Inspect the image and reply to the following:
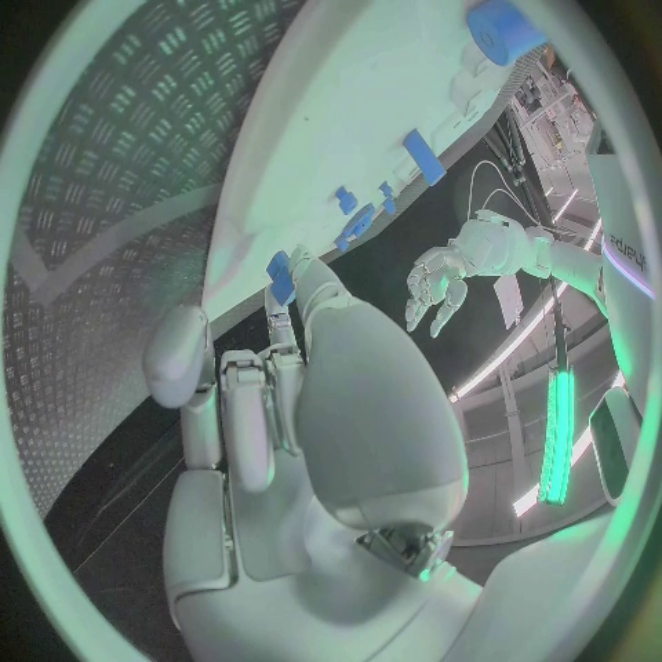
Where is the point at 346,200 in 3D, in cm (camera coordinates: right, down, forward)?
(1.6, -7.3, 11.8)

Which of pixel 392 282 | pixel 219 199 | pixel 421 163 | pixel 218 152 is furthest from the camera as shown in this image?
pixel 392 282

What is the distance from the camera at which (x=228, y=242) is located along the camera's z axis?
102mm

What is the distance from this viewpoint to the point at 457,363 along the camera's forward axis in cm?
107.5

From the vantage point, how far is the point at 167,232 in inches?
2.54

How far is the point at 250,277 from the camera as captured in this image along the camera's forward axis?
17.8 centimetres

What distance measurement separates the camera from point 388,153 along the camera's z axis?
123 mm

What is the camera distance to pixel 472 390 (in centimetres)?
195.4

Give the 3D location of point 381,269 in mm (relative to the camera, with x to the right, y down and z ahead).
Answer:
(326, -279, 1011)

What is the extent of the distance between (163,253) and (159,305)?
0.130ft

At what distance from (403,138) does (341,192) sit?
0.064 meters

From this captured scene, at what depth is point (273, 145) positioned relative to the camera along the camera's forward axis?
0.184 ft

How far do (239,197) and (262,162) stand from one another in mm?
20

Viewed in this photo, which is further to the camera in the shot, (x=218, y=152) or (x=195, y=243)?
(x=195, y=243)

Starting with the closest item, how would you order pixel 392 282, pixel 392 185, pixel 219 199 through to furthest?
1. pixel 219 199
2. pixel 392 185
3. pixel 392 282

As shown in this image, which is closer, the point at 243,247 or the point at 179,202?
the point at 179,202

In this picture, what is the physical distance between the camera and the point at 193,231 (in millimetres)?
79

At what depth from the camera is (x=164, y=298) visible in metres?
0.095

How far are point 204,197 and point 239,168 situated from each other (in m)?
0.021

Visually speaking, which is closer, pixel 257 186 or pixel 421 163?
pixel 257 186

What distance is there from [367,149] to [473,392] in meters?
2.799

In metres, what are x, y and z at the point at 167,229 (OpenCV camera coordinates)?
(-0.073, -0.038, 0.064)
